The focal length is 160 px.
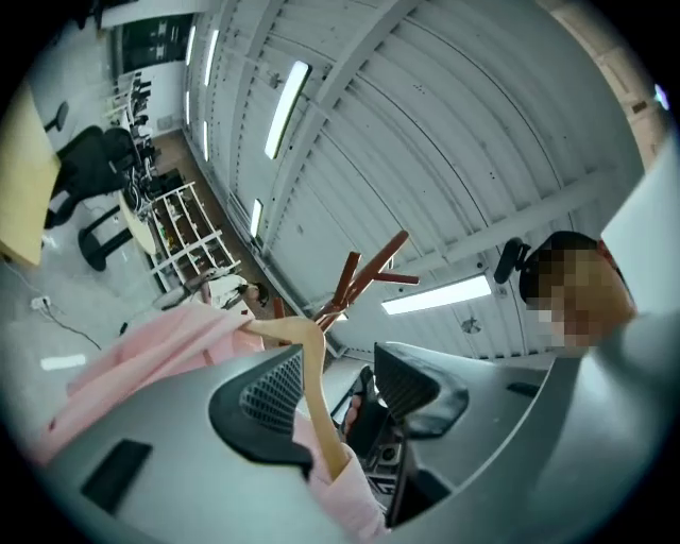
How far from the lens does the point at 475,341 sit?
69.25 inches

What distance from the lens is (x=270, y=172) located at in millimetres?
2494

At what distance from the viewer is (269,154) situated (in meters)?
1.757

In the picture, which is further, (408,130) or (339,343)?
(339,343)

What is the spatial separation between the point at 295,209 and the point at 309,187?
1.990 feet

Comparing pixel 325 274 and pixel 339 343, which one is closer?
pixel 325 274

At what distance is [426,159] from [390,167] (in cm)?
36.1

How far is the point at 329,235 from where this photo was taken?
2521 millimetres

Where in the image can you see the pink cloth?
(159, 341)

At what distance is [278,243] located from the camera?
379.4 centimetres

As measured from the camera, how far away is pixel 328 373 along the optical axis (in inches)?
157.05

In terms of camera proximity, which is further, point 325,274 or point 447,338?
point 325,274

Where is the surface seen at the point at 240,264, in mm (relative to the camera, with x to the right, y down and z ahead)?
(-2800, -202, 4066)

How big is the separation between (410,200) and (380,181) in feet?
1.227

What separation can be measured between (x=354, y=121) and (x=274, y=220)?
2348mm

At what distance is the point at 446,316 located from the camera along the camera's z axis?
6.236ft

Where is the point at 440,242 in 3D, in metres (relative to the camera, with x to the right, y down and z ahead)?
(1.019, -0.292, 1.480)

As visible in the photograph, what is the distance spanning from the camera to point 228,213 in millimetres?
4137
